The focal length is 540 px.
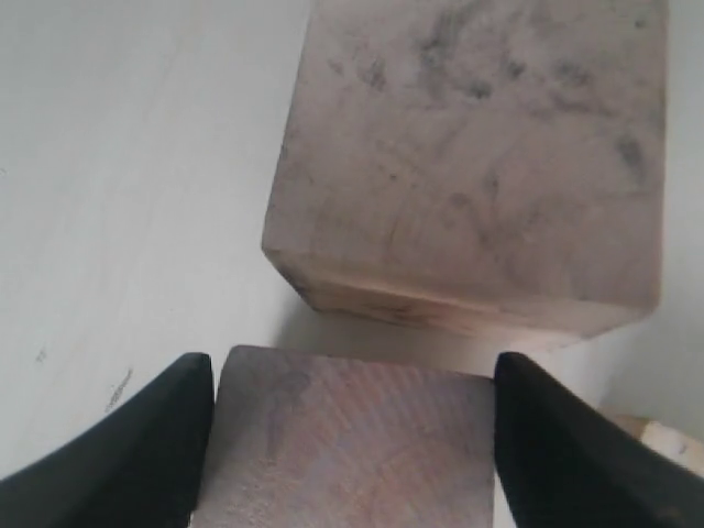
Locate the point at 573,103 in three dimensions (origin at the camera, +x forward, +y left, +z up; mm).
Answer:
(113, -46, 29)

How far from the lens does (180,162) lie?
0.211 meters

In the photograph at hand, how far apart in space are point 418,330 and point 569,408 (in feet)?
0.310

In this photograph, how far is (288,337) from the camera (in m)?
0.188

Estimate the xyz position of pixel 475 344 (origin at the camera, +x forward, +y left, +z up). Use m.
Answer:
(0.180, -0.041, -0.034)

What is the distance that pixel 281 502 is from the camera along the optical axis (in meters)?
0.065

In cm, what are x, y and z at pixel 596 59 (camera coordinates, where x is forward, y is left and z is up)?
(11.5, -5.2, 3.9)

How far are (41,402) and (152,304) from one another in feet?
0.163

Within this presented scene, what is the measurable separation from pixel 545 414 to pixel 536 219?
0.122ft

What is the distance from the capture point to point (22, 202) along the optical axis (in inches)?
8.42

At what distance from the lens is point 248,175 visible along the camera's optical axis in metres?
0.206

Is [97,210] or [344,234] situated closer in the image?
[344,234]

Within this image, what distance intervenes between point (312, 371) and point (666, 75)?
95 millimetres

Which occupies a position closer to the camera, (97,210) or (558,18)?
(558,18)

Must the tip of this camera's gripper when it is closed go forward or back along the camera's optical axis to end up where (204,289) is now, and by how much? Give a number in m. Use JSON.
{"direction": "forward", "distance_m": 0.076}

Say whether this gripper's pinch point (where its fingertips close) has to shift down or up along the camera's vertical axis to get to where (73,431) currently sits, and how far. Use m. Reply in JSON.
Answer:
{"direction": "down", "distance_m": 0.032}

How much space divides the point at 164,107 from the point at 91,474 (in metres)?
0.175

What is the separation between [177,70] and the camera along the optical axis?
0.222 m

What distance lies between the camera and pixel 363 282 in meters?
0.120

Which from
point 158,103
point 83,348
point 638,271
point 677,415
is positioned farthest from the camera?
point 158,103

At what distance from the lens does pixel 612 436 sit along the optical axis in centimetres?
8.1

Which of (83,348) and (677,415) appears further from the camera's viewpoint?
(83,348)

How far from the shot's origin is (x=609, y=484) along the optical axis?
2.80 inches

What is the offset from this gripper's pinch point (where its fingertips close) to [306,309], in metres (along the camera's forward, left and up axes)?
(0.070, 0.015, 0.009)

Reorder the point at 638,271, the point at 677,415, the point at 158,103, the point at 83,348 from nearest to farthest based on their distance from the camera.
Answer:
the point at 638,271, the point at 677,415, the point at 83,348, the point at 158,103

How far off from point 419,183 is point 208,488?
0.072m

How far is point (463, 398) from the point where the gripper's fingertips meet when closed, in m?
0.027
